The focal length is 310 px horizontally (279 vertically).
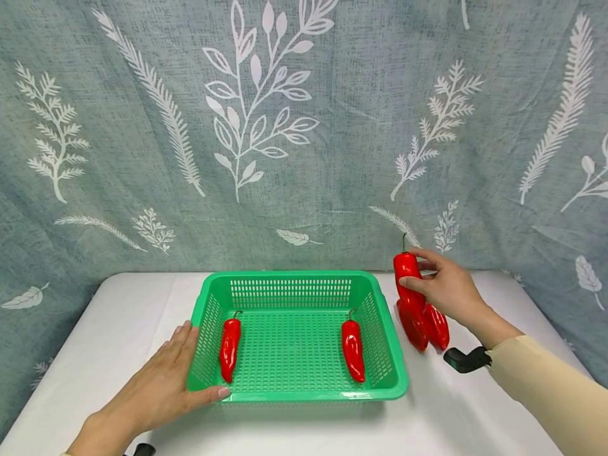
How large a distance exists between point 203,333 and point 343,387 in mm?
270

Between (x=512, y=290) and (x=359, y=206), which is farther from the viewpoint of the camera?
(x=512, y=290)

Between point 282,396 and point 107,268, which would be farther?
point 107,268

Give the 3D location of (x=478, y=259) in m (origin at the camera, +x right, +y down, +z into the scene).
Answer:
(0.418, 0.084, 0.768)

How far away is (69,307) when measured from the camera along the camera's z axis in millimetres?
638

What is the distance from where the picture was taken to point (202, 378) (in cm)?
51.6

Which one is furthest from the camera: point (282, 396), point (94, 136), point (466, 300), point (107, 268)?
point (107, 268)

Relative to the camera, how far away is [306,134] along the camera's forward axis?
0.514 m

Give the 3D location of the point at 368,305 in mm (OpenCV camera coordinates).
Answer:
(126, 168, 620)

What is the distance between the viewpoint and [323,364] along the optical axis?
1.928 feet

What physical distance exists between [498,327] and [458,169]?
0.319 m

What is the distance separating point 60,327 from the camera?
626 millimetres

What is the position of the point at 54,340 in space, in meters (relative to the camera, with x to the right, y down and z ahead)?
(-0.501, 0.251, 0.614)

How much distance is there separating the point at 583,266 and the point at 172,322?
0.815 meters

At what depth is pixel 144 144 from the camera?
19.94 inches

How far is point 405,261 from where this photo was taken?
1.801 ft

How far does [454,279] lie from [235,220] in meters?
0.411

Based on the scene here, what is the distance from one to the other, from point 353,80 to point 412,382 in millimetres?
565

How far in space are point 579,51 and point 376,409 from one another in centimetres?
66.0

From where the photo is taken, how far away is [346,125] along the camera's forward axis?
48.2 cm

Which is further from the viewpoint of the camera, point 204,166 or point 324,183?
point 324,183

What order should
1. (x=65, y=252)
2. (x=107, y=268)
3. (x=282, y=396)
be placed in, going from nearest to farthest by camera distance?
(x=282, y=396)
(x=65, y=252)
(x=107, y=268)

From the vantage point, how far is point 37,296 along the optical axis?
545 millimetres
